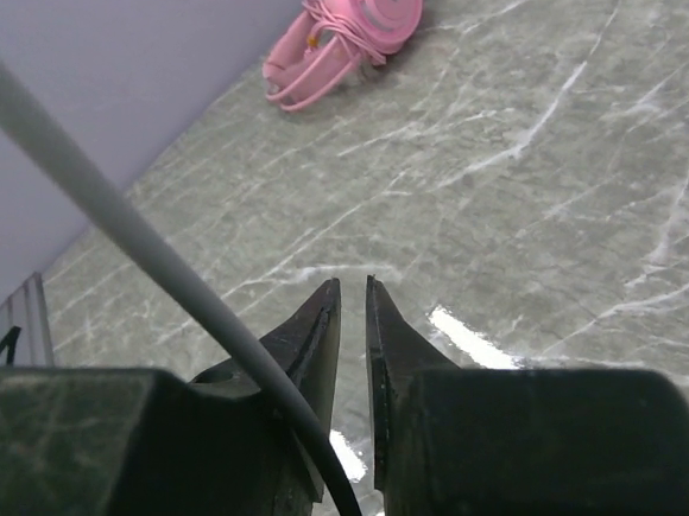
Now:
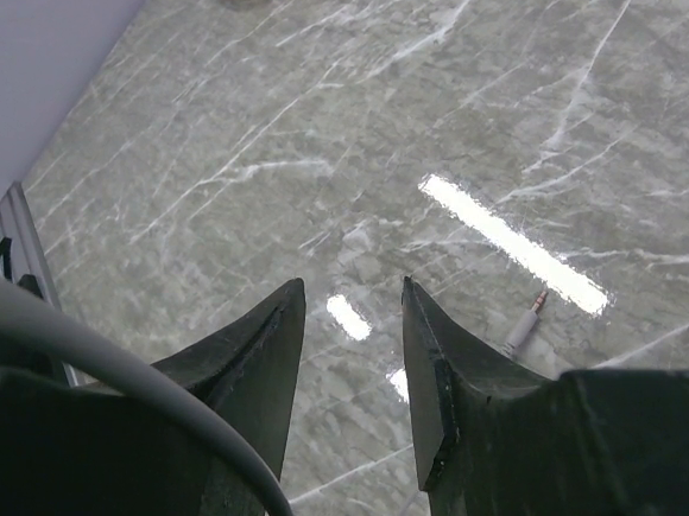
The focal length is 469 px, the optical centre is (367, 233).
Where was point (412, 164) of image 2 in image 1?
[494, 273]
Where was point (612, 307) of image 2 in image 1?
out of view
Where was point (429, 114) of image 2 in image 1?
[510, 224]
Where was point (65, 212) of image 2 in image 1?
[86, 306]
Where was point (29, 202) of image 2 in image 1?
[46, 294]
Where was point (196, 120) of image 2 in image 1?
[247, 220]
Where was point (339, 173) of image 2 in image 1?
[408, 279]
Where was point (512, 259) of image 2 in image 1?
hidden
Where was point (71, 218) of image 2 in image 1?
[92, 313]
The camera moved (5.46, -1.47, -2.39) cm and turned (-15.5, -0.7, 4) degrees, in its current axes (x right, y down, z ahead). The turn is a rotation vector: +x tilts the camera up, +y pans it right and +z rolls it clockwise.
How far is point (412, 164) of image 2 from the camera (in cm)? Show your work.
Same point in image 1: (494, 273)
Lens distortion: small
Corrected for the turn = (494, 273) rotated by (15.5, 0.7, -4) degrees = (500, 136)
Disparity in x = 500 − 412 = 88 px
Pixels from centre = 500 − 367 = 133 px
Depth = (focal length × move right − pixels from centre × move ahead) ÷ disparity = (469 × 5.46 − 133 × (-2.39)) ÷ 88 = (2560.74 − (-317.87)) ÷ 88 = 2878.61 ÷ 88 = 32.7 cm
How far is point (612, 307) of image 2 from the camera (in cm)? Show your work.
Same point in image 1: out of view, so can't triangulate
Depth by eye ≈ 23.5 cm
